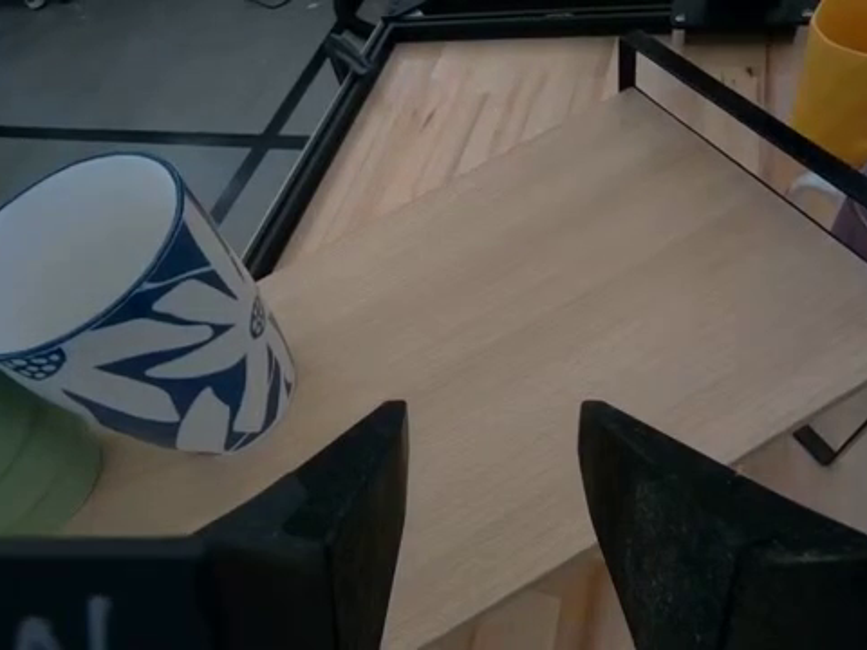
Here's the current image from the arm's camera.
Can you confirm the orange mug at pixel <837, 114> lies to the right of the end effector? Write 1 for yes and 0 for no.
1
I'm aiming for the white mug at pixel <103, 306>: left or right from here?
left
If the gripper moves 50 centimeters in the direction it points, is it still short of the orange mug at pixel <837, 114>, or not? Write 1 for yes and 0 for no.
0
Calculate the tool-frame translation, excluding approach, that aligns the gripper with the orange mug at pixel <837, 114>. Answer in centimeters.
26.7 centimeters to the right and 6.0 centimeters up
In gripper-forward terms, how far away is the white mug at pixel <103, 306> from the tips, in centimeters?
around 6.0 centimeters
